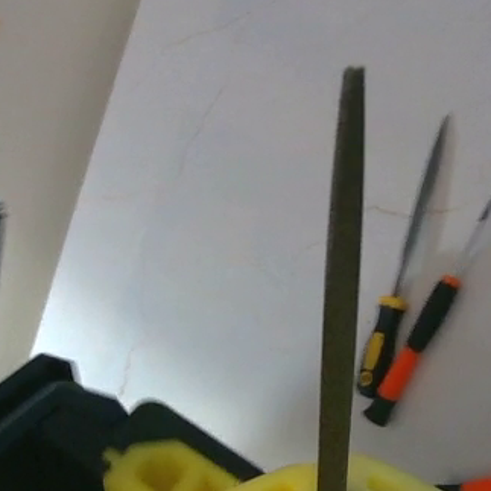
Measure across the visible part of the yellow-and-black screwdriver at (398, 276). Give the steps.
Physical size ≈ 16.7 cm
Endpoints: (367, 395), (439, 126)
Apparent size = √((439 - 367)² + (395 - 126)²) = 278 px
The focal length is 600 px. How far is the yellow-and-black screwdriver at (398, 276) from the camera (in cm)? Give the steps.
Depth = focal length · physical size / apparent size = 600 · 16.7 / 278 = 36.0 cm
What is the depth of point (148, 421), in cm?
14.3
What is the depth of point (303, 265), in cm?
41.8
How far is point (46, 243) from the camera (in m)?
0.710
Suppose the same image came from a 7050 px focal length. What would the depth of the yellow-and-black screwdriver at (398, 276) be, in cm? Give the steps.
Depth = focal length · physical size / apparent size = 7050 · 16.7 / 278 = 423.5 cm
